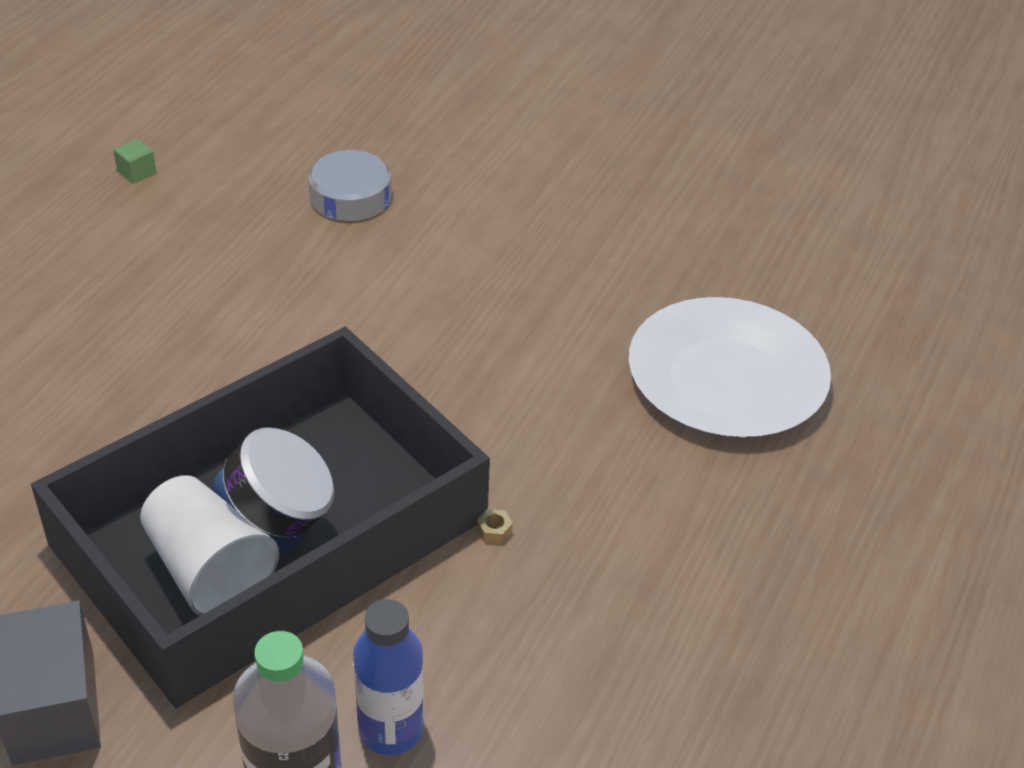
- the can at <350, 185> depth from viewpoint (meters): 1.5
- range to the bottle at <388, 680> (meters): 1.0
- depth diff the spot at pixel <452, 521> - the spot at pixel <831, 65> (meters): -0.6
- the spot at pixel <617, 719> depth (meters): 1.1
